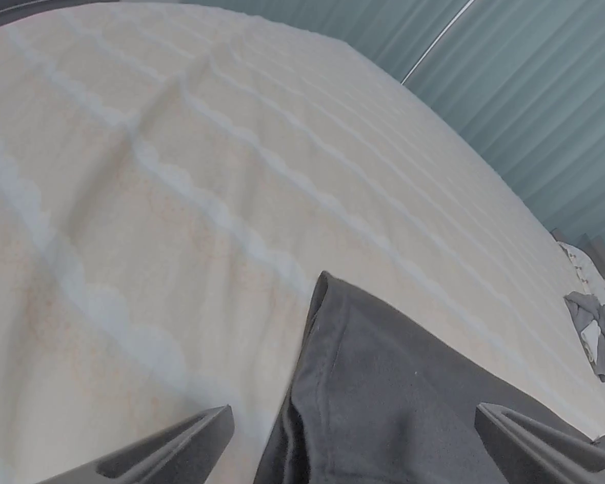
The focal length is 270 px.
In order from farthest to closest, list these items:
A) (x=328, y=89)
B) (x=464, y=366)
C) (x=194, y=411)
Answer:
(x=328, y=89) > (x=464, y=366) > (x=194, y=411)

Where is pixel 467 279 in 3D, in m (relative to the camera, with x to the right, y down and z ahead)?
(0.170, 0.035, 0.239)

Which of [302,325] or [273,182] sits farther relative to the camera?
[273,182]

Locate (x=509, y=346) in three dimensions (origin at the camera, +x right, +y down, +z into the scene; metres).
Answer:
(0.209, 0.102, 0.204)

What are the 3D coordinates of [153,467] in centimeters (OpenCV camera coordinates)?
(-3.9, 5.2, 4.7)

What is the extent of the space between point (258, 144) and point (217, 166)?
4.9 centimetres

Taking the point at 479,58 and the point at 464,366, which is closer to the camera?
the point at 464,366

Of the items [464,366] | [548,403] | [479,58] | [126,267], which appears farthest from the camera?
[479,58]

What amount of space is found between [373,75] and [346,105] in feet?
1.683

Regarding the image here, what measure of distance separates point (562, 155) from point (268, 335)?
69.51 inches

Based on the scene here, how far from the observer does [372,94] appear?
545 mm

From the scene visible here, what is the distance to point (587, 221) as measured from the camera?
1077mm

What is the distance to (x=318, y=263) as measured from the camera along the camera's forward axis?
0.159 meters

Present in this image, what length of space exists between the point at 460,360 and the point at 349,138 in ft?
0.854

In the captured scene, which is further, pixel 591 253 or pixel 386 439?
pixel 591 253

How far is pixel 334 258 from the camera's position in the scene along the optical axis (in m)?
0.169

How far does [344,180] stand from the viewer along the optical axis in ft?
0.768

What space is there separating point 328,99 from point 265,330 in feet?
1.141

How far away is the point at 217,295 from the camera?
0.386 feet

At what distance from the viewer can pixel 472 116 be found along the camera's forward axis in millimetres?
1183

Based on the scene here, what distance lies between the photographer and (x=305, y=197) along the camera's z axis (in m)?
0.192

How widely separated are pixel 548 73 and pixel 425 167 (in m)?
1.341

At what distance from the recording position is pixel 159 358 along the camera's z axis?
0.090m
